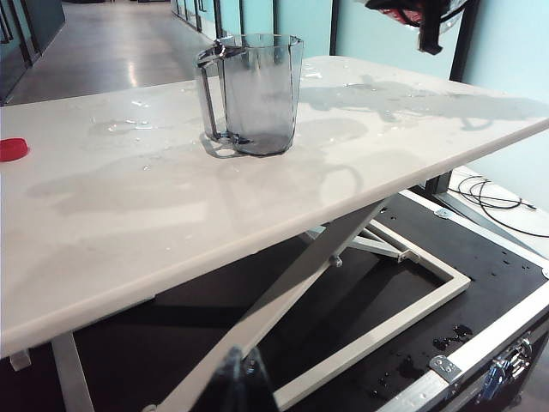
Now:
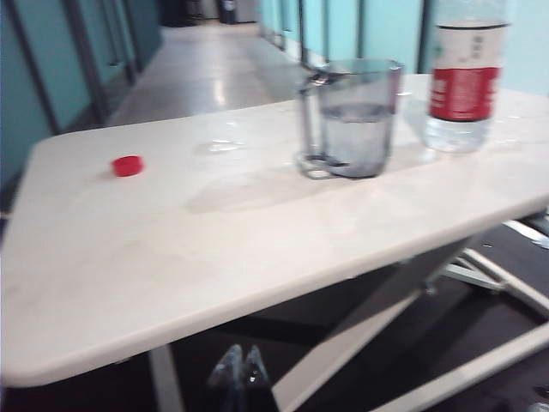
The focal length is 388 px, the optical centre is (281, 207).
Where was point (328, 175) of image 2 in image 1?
[233, 153]
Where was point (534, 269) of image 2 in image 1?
[434, 238]
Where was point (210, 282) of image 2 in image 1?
[101, 269]
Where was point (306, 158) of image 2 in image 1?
[212, 136]
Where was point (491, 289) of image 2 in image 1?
[395, 258]
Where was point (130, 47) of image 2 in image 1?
[25, 23]
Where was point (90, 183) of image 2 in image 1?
out of view
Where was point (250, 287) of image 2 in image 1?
[147, 271]
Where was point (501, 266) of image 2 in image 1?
[404, 236]
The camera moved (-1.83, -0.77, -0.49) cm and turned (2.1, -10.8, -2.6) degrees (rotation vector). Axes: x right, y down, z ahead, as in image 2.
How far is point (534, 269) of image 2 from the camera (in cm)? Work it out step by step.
In image 1: (434, 238)
Lens distortion: small
With the camera's turn undone = (434, 238) rotated by (-2.1, 10.8, 2.6) degrees = (525, 266)
Parallax in x = 525 - 534 = -9 px, too small to triangulate
Estimated depth: about 73.9 cm
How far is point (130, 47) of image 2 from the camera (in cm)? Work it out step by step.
In image 1: (25, 23)
Lens distortion: small
With the camera's turn undone = (25, 23) rotated by (-2.1, 10.8, 2.6) degrees = (129, 48)
Parallax in x = 129 - 130 = -1 px, too small to triangulate
Estimated depth: about 451.9 cm
